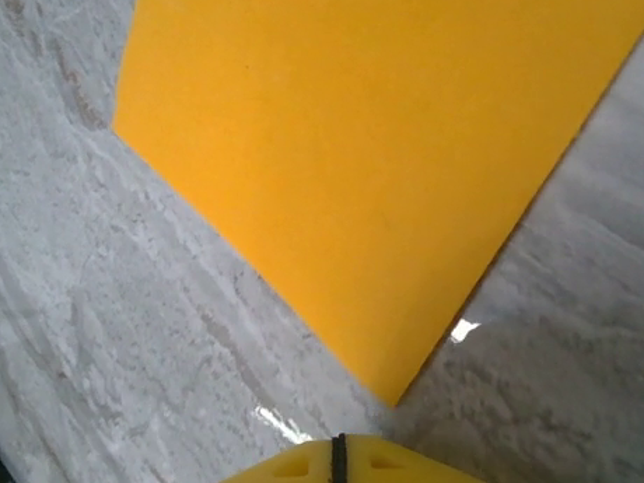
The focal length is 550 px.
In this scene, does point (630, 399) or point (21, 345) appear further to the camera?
point (21, 345)

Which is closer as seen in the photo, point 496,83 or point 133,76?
point 496,83

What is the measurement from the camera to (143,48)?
0.418 feet

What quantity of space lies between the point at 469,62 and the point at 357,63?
2.0 cm

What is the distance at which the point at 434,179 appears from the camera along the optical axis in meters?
0.082

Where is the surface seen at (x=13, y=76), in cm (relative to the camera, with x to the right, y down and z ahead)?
(-9.9, -5.3, 17.7)

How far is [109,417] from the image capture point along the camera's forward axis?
170 millimetres

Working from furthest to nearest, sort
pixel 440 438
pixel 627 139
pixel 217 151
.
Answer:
pixel 217 151, pixel 440 438, pixel 627 139

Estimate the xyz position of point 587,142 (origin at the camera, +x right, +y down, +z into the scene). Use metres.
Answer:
(0.033, -0.012, 0.068)

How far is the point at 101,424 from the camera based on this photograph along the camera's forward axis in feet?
0.575

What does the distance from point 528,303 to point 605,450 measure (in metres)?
0.022

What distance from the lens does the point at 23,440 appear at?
22.9 cm

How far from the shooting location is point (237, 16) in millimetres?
106

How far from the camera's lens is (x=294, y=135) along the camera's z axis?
10.0 cm

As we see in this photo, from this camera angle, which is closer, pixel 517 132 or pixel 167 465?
pixel 517 132

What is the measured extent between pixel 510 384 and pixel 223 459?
0.264ft

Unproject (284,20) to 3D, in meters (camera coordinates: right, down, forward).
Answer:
(-0.007, -0.039, 0.099)

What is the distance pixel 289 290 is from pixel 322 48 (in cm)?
4.5

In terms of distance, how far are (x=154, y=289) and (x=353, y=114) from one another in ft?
0.252

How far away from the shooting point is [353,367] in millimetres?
99

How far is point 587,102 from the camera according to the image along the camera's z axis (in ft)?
0.219

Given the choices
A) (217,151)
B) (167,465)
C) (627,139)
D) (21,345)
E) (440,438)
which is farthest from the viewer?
(21,345)

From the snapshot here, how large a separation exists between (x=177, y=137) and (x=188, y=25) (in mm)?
24
